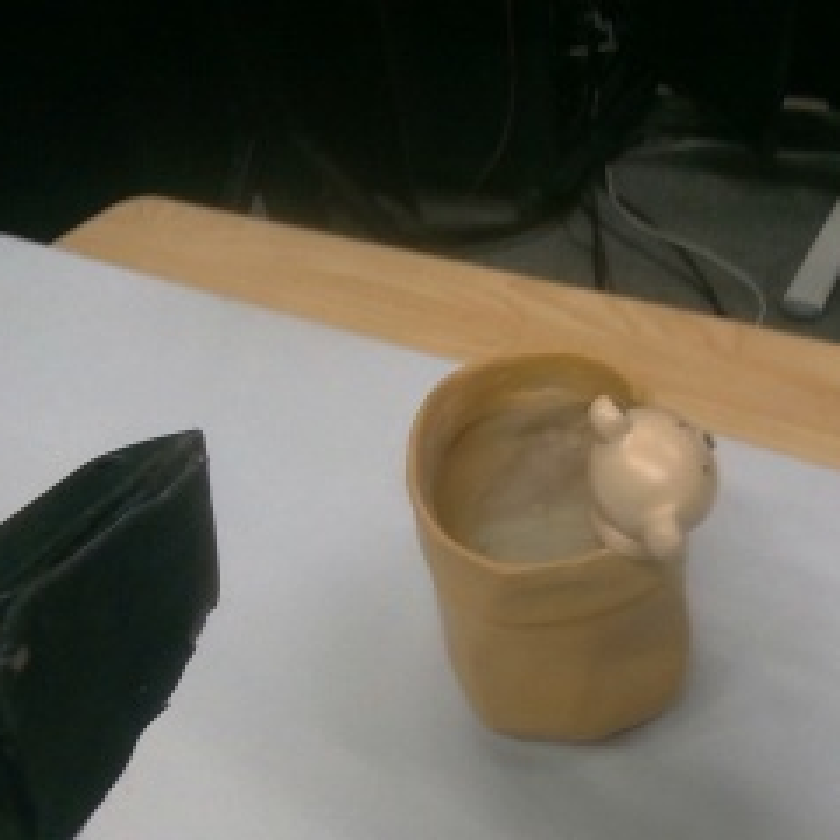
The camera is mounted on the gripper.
Could you estimate how far the cream bear-shaped toy is from the camera? (in centimeters) Say it as you would aloud.
Answer: Fifteen centimetres
4.5 centimetres: is the cream bear-shaped toy wider than that?
Answer: No
distance camera the small tan cup
(in centimeters) Say it as you would aloud.
Answer: Seventeen centimetres
